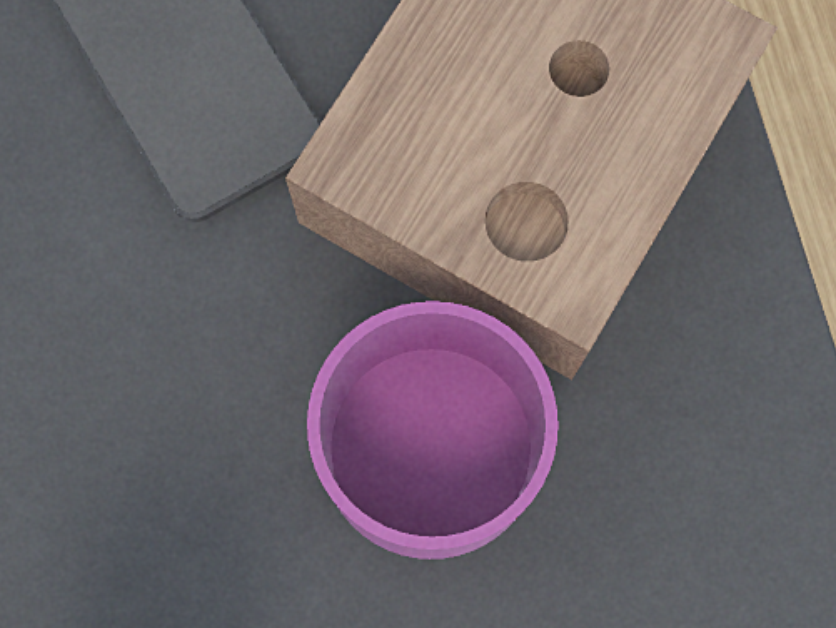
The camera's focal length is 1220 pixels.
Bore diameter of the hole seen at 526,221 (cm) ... 3.4
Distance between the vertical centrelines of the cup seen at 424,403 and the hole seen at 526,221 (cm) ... 9.3
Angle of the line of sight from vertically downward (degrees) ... 15
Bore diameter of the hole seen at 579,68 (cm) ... 2.5
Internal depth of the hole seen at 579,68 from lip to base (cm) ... 2.7
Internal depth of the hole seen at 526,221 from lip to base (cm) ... 1.4
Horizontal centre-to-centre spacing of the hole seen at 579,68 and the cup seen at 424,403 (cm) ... 16.3
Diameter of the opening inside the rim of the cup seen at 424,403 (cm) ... 8.6
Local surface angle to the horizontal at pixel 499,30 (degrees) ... 0
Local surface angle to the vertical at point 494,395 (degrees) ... 90
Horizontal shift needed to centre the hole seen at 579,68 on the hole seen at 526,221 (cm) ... 7.0
